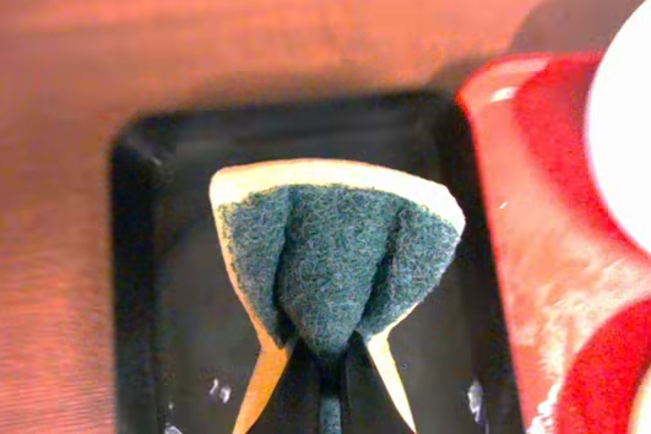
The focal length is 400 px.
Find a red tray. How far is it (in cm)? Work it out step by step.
Position in the image: (598, 305)
Opposite edges: (563, 56), (632, 397)
Size in pixels = √((632 - 563)² + (397 - 56)²) = 348 px
Real size ≈ 20.8 cm
Distance = focal length × real size / size in pixels = 400 × 20.8 / 348 = 23.9 cm
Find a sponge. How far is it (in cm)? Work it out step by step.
Position in the image: (340, 229)
Opposite edges: (225, 260), (439, 279)
Size in pixels = √((439 - 225)² + (279 - 260)²) = 215 px
Real size ≈ 4.4 cm
Distance = focal length × real size / size in pixels = 400 × 4.4 / 215 = 8.2 cm
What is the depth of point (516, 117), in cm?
25.4
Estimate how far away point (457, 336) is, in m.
0.23
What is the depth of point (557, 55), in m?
0.25
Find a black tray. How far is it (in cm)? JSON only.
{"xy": [188, 347], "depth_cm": 22.1}
